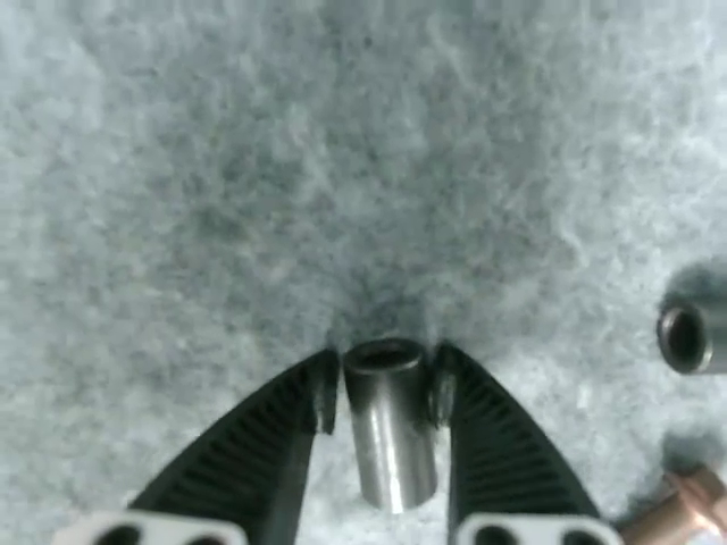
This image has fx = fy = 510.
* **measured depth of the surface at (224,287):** 11 centimetres
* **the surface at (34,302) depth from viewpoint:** 11 centimetres
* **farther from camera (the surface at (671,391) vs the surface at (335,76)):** the surface at (671,391)
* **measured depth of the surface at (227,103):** 10 centimetres
